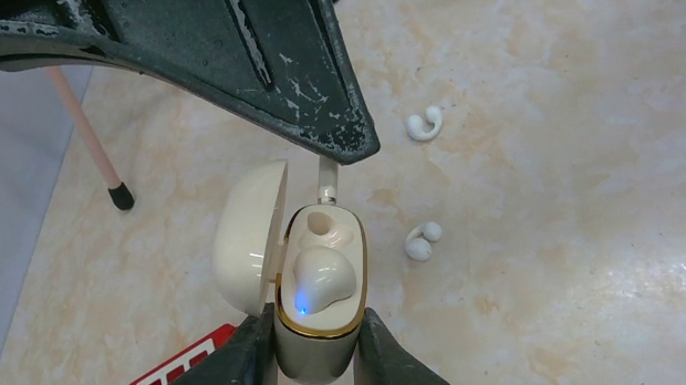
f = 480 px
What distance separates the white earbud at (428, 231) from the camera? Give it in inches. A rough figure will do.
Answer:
13 inches.
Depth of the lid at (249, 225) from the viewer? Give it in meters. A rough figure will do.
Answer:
0.11 meters.
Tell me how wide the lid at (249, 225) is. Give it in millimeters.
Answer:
15 millimeters.
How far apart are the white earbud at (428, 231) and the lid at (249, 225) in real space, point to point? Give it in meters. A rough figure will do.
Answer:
0.23 meters.
